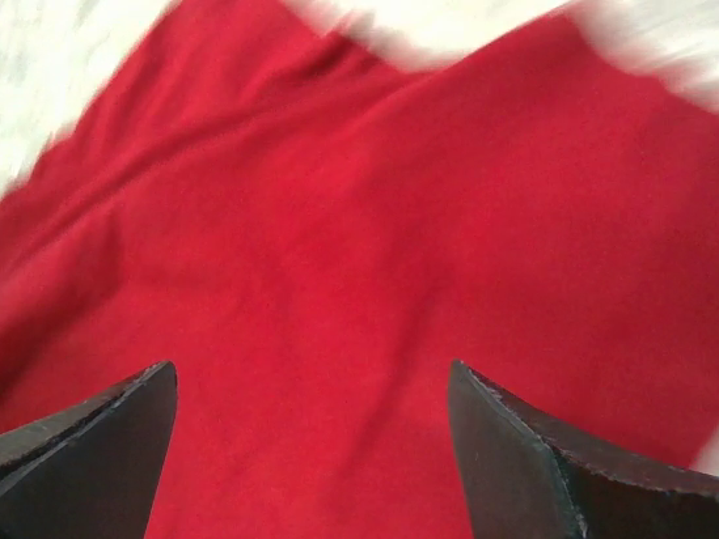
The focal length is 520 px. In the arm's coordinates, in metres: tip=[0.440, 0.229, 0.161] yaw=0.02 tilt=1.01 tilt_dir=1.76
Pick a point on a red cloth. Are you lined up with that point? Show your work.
Red cloth: pixel (295, 219)
Where the gripper would land, going straight down: (389, 373)
Gap right in the picture ~ -0.055 m
Gap up in the picture ~ 0.092 m
Picture right, in the arm's axes = (cos(yaw), sin(yaw)) = (cos(0.02), sin(0.02)) = (1.000, 0.020)
Picture up, in the arm's axes = (-sin(yaw), cos(yaw)) = (-0.020, 1.000)
Move = gap right * picture right + gap up * picture up = -0.055 * (1.000, 0.020) + 0.092 * (-0.020, 1.000) = (-0.057, 0.091) m
Goal = tip + move = (0.440, 0.229) + (-0.057, 0.091) = (0.383, 0.320) m
Distance to move = sqrt((-0.057)**2 + 0.091**2) = 0.107 m
Lined up (within 0.02 m)? 0.107 >= 0.02, so no
